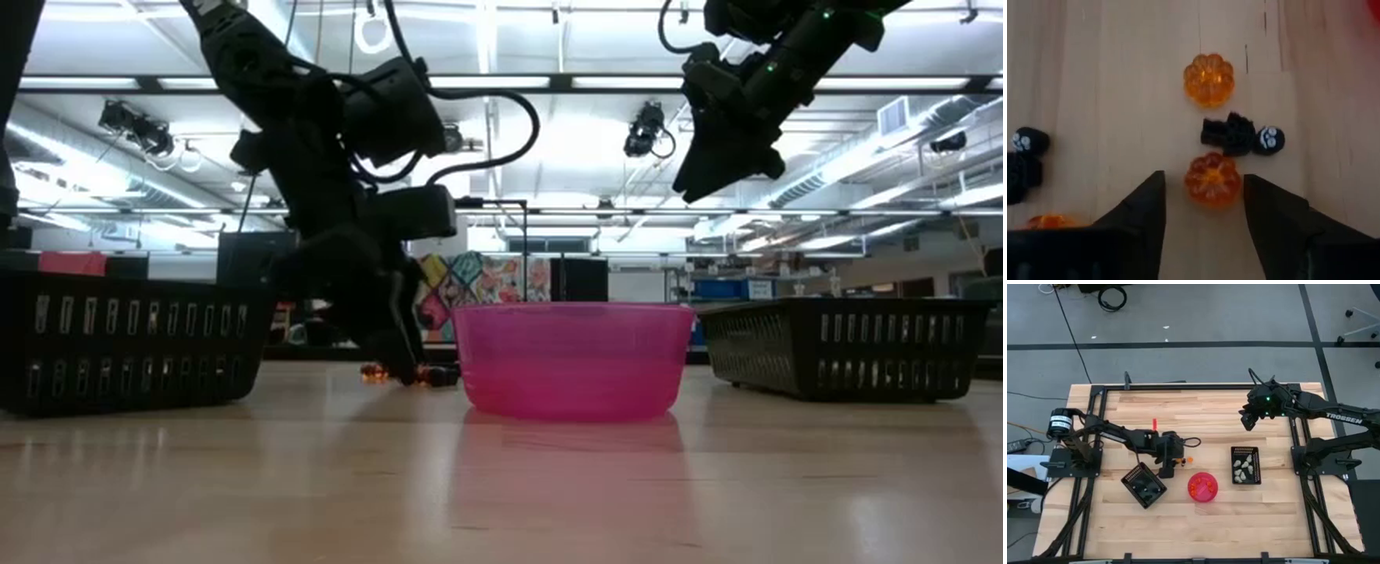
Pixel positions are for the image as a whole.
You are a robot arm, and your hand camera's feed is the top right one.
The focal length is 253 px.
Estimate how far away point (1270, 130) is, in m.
0.11
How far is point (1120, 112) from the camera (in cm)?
12.0
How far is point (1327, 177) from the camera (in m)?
0.11
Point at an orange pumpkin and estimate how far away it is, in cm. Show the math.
Position in the image: (1213, 180)
Edge pixels: (1202, 155), (1223, 208)
Span in the image = sqrt((1223 - 1202)**2 + (208 - 155)**2) = 57 px
Real span ~ 2.4 cm
Depth = focal length * real span / span in the image = 253 * 2.4 / 57 = 10.7 cm
